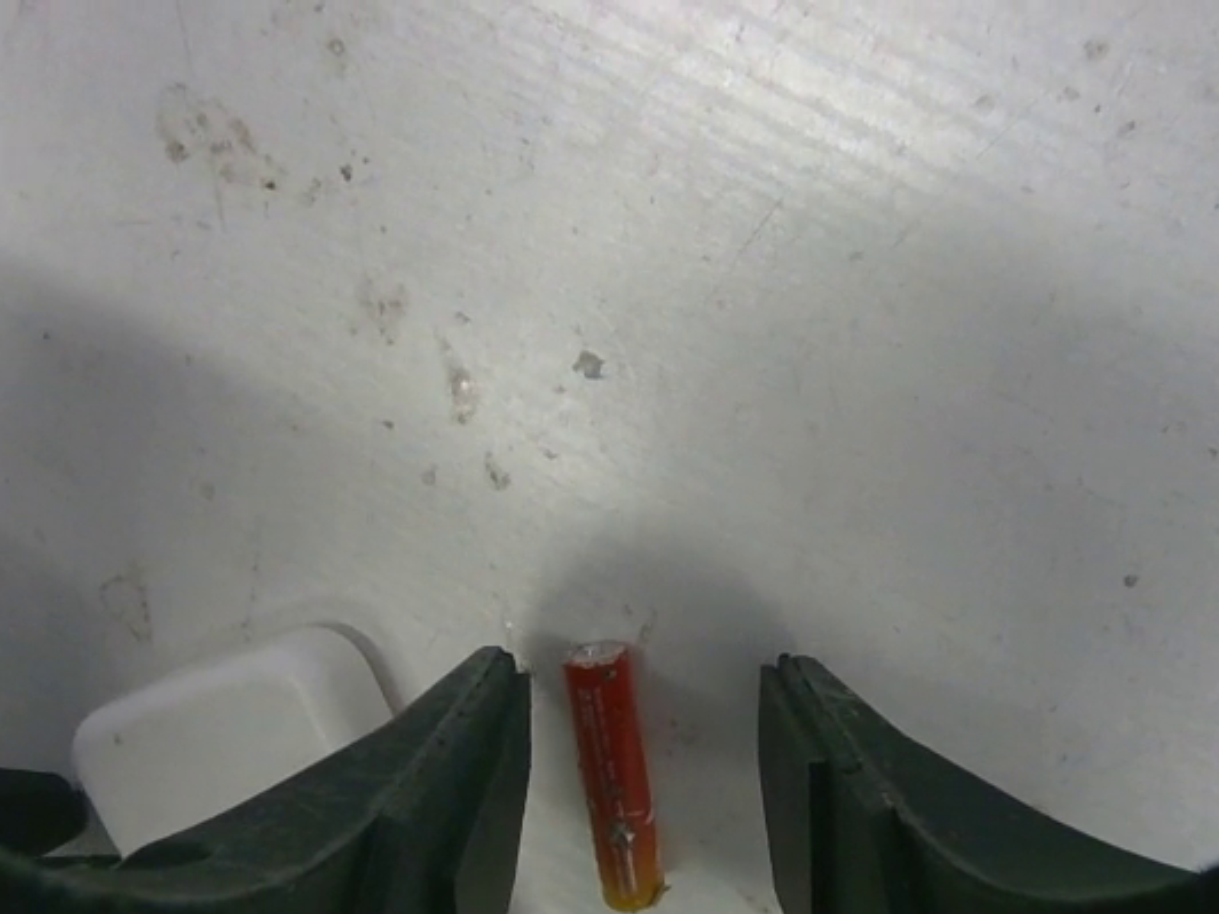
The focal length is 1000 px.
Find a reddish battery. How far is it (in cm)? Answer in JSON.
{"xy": [599, 670], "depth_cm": 14.9}
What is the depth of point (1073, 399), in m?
0.132
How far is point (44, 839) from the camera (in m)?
0.182
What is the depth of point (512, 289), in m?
0.144
